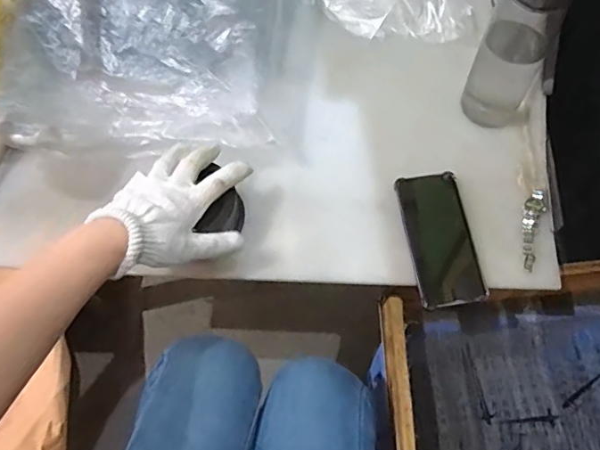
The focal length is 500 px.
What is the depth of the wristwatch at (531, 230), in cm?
58.2
